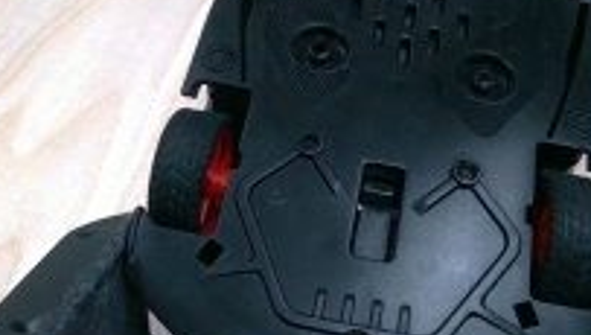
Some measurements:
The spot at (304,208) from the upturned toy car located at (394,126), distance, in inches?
0.7 inches
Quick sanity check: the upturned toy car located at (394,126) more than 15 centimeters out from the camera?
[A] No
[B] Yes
[A] No
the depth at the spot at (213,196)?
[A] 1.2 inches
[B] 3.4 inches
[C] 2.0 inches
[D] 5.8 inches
[B] 3.4 inches
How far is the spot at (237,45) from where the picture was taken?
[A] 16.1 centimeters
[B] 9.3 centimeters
[B] 9.3 centimeters
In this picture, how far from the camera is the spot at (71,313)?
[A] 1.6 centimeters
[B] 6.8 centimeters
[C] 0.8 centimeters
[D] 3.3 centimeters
[B] 6.8 centimeters
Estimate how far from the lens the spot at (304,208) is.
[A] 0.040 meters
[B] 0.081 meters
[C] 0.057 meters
[B] 0.081 meters
